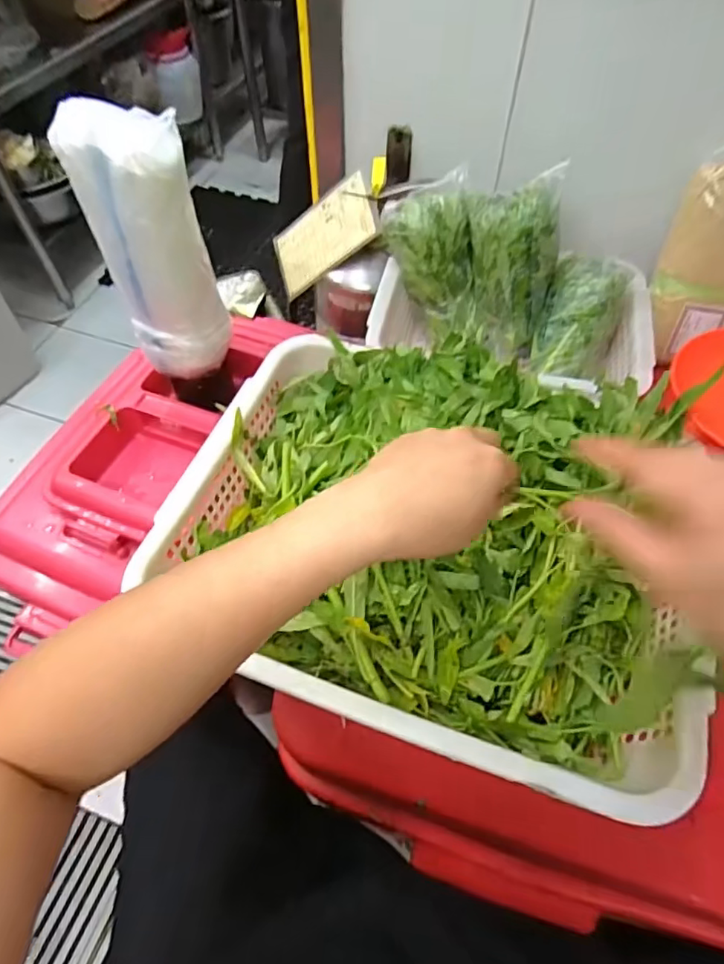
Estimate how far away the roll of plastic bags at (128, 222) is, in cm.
51.3
